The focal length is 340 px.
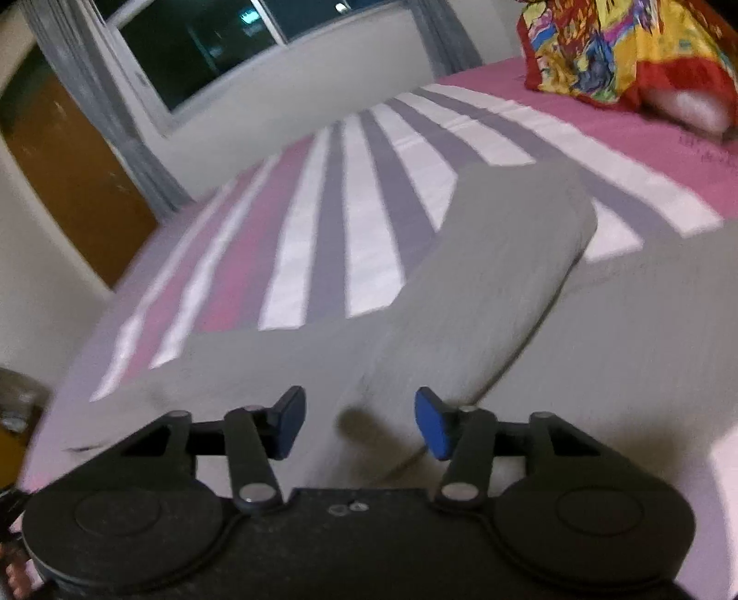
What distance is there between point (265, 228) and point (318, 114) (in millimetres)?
1427

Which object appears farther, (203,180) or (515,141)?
(203,180)

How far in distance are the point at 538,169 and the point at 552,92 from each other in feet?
1.352

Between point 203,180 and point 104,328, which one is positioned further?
point 203,180

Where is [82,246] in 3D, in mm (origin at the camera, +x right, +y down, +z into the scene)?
(-1995, -473, 1723)

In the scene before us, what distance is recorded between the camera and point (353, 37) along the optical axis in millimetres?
1381

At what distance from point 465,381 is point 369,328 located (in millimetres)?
102

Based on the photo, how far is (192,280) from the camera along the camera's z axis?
1.880 feet

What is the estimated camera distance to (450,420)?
9.9cm

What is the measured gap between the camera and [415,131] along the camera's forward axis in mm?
630

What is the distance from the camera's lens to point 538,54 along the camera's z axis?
1.752 ft

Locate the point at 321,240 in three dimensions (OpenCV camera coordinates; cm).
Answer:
(-5.9, -9.7, 44.0)

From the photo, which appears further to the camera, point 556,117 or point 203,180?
point 203,180

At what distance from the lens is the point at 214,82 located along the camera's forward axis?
1428mm

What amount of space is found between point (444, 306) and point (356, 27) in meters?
1.886

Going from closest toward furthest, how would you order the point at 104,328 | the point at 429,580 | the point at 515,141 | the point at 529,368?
the point at 429,580
the point at 529,368
the point at 515,141
the point at 104,328

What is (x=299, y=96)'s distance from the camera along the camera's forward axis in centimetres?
155.3

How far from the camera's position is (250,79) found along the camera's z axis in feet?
4.755

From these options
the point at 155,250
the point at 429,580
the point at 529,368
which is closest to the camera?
the point at 429,580

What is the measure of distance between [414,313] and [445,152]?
13.59 inches

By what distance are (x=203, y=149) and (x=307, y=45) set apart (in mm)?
837

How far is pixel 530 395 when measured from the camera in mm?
190

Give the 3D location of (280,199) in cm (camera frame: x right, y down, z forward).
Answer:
(-17.8, -23.8, 66.0)
